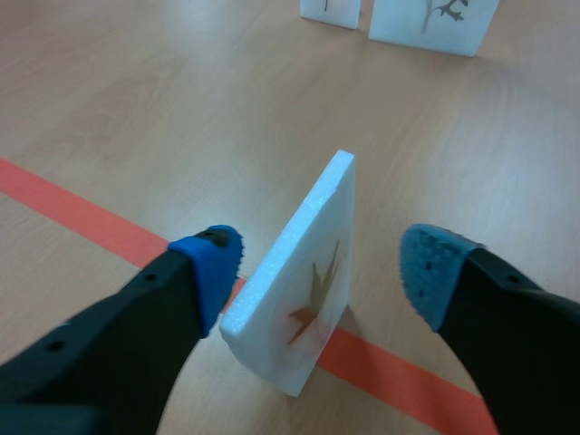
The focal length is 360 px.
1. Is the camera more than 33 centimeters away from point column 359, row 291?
no
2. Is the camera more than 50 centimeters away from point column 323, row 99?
no
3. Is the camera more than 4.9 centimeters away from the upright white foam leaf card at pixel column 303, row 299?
yes
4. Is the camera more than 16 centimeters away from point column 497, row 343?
no
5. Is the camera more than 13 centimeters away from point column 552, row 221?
yes
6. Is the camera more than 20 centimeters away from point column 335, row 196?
no
